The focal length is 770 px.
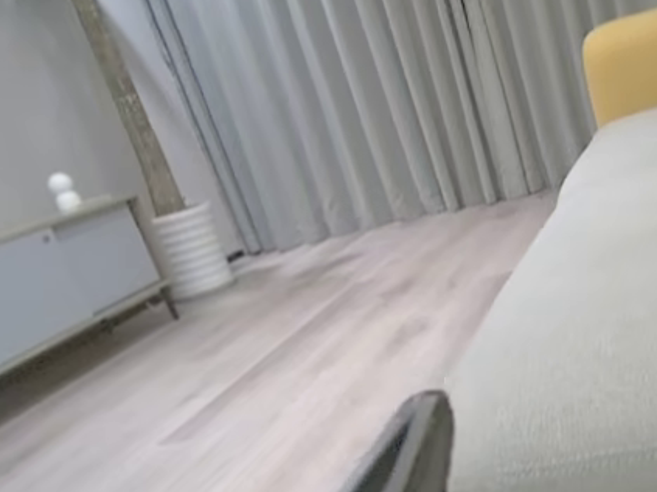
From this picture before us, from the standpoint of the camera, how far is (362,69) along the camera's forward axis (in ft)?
12.825

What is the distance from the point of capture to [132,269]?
316.9 cm

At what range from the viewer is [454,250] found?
301.7 cm

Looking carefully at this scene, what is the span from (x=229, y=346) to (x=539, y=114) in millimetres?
1870

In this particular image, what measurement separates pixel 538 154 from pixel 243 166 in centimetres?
150.5

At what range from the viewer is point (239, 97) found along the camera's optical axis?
419.5cm

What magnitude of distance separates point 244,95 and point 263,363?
84.37 inches

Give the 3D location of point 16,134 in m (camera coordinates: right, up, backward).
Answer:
(-1.076, 0.385, -3.352)

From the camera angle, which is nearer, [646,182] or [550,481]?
[550,481]

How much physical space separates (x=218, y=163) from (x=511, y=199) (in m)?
1.509

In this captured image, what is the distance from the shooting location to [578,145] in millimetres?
3570

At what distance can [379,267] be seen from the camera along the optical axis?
309.2cm

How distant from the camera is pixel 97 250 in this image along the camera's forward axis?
303.3 cm

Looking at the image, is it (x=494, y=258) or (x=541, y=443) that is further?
(x=494, y=258)

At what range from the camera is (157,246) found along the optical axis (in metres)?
3.370

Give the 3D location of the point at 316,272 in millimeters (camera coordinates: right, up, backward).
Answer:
(-44, -112, -3426)

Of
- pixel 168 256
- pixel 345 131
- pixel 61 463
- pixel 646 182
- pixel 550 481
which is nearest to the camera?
pixel 550 481

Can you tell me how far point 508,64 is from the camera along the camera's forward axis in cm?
362.4

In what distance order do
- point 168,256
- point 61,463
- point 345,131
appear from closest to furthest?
point 61,463 → point 168,256 → point 345,131

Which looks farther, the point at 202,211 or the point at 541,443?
the point at 202,211

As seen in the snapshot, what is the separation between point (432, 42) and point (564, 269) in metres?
2.998

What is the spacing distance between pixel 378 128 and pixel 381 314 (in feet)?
5.655

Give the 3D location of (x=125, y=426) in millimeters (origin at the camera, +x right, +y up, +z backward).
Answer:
(-498, -465, -2169)
